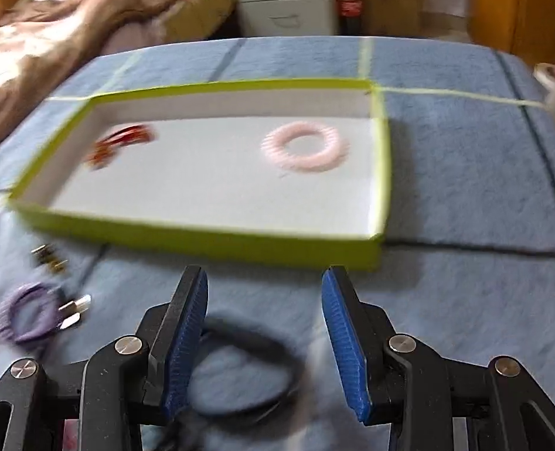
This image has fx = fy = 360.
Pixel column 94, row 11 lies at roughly 72.9cm from the camera.
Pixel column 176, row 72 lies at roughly 38.3cm from the camera.
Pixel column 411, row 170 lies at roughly 23.6cm from the camera.
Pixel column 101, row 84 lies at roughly 40.3cm from the camera.
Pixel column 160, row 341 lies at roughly 8.0cm from the camera.
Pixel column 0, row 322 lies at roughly 19.8cm from the camera.
